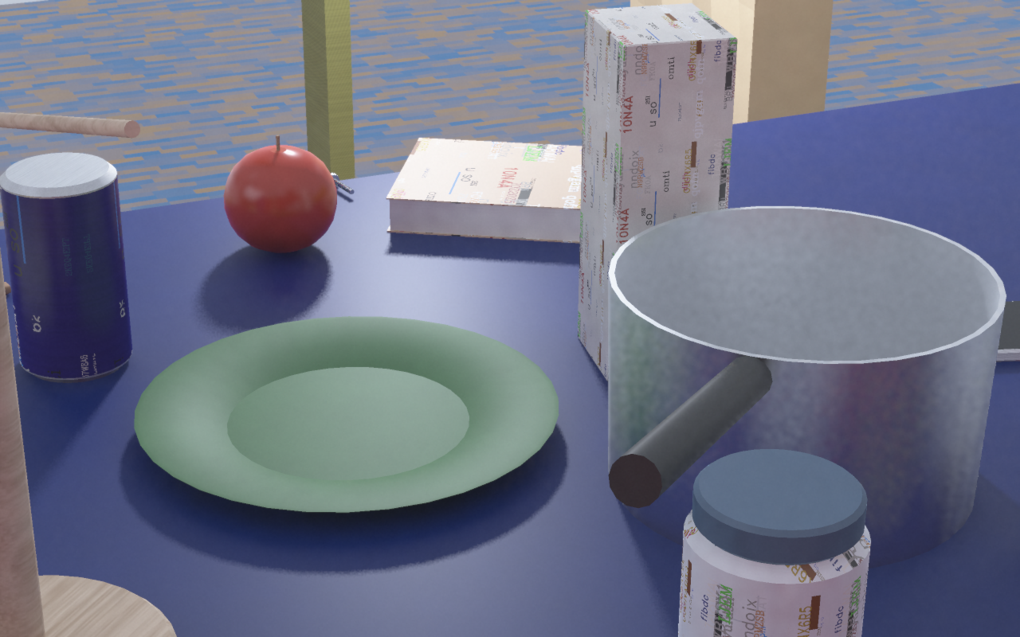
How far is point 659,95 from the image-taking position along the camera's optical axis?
1.026 m

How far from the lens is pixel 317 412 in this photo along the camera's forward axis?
105.9cm

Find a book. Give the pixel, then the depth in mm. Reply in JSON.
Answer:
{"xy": [488, 190], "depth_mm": 1318}

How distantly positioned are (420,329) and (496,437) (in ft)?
0.461

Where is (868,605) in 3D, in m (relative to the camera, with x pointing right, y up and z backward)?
(0.170, -0.136, -0.893)

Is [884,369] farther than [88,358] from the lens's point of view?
No

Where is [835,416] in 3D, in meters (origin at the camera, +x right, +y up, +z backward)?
(0.152, -0.046, -0.881)

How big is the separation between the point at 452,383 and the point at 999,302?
32.2cm

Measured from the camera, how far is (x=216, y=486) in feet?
3.167

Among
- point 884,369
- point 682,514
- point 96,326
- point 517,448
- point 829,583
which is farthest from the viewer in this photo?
point 96,326

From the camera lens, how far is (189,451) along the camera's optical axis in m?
1.003

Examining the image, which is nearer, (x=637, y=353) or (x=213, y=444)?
(x=637, y=353)

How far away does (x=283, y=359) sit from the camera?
111.1 cm

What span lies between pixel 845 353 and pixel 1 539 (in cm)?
50.0

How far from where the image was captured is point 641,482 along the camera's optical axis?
0.727 metres

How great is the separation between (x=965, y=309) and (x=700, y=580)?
0.350m

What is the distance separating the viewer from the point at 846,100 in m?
4.608

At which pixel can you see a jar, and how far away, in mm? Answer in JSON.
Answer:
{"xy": [774, 549], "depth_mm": 688}

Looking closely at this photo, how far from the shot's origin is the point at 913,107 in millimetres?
1573
